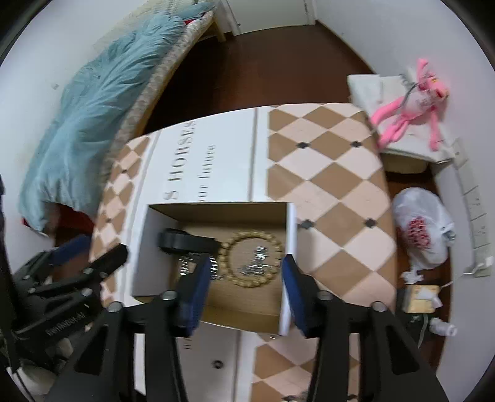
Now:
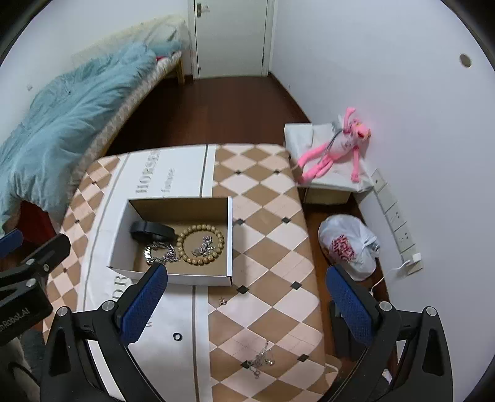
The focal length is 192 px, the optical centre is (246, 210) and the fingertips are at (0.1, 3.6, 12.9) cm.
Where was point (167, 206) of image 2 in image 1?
[204, 209]
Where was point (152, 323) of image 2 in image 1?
[191, 346]
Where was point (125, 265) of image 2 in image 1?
[155, 281]
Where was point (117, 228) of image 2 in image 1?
[138, 244]
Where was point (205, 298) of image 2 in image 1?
[254, 333]
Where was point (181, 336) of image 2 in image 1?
[223, 364]
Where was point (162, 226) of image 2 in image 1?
[197, 239]
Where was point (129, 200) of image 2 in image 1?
[149, 205]
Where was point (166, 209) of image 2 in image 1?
[204, 212]
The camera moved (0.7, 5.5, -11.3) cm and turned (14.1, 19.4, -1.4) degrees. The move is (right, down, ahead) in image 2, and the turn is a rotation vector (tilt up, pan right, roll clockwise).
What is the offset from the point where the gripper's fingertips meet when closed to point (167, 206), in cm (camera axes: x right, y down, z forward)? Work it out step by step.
In image 1: (204, 209)
Lens distortion: small
Corrected for the turn = (204, 209) rotated by (-14.1, -19.4, 1.4) degrees = (124, 259)
Parallax in y = 259 − 206 = 53 px
Pixels from centre = 259 − 210 = 49 px
Depth = (focal length × move down − pixels from centre × move ahead) / parallax = (192 × 5.5 − 49 × (-11.3)) / 53 = (1056 − (-553.7)) / 53 = 1609.7 / 53 = 30.4 cm
Right of the camera ≈ -13.3 cm
Down from the camera ≈ -0.7 cm
From the fingertips = (right, down, depth) − fingertips = (-13.3, -0.7, 30.4) − (0.1, 3.6, 12.9) = (-13.4, -4.3, 17.5) cm
Between the fingers? no
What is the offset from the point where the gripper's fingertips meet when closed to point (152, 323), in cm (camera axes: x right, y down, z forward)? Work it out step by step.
In image 1: (191, 346)
Lens distortion: too large to triangulate
Depth by eye ≈ 23.5 cm
Right of the camera ≈ -14.6 cm
Down from the camera ≈ 17.7 cm
From the fingertips = (right, down, depth) − fingertips = (-14.6, 17.7, 23.5) − (0.1, 3.6, 12.9) = (-14.7, 14.1, 10.6) cm
Between the fingers? no
